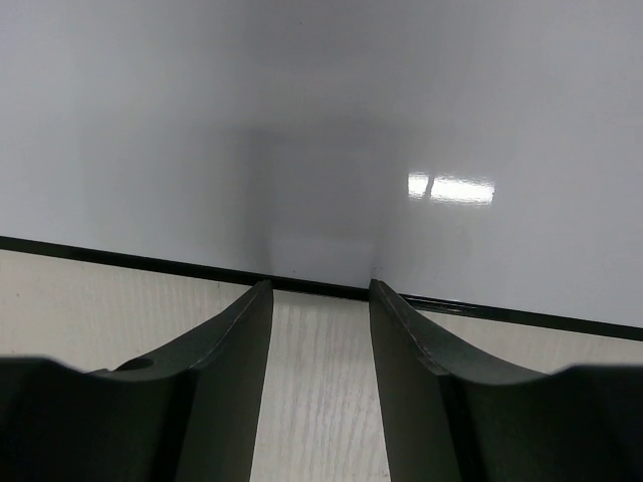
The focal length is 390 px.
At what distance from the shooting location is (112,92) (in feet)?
0.468

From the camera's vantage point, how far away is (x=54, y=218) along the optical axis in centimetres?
15.8

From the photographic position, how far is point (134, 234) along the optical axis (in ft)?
0.513

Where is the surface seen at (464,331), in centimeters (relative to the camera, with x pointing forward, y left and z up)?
(16.1, -5.9, -3.5)

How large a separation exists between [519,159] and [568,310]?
0.211 feet

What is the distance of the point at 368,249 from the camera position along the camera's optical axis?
153 millimetres

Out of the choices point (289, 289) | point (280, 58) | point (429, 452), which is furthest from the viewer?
point (289, 289)

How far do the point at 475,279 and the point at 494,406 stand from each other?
116 mm

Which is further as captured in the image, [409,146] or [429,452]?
[409,146]

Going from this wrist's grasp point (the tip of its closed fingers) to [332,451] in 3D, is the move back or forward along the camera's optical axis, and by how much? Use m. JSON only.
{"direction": "forward", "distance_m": 0.034}

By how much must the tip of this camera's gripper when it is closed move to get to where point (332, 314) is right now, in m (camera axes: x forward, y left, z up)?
(0.011, -0.005, -0.010)

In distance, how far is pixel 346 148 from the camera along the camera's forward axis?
144 mm

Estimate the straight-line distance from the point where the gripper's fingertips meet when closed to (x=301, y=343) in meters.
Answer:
0.029

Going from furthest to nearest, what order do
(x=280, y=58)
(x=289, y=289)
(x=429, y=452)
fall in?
(x=289, y=289)
(x=280, y=58)
(x=429, y=452)

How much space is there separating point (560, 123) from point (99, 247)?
0.182 meters

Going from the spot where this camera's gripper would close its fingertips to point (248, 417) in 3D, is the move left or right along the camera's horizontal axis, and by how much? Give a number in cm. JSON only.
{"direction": "left", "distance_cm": 1.9}

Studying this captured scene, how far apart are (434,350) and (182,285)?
112 millimetres

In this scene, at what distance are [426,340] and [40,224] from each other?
160 mm

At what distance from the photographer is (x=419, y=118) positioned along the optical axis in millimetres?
140

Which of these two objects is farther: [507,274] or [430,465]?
[507,274]

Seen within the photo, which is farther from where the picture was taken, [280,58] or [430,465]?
[280,58]

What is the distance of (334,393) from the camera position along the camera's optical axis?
173mm

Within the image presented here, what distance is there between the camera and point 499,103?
137 mm

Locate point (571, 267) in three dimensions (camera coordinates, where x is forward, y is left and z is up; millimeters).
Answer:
(150, -96, -8)

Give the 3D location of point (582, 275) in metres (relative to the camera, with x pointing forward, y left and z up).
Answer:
(0.151, -0.101, -0.011)

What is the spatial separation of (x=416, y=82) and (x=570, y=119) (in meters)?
0.056

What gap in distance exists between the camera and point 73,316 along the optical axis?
0.169 meters
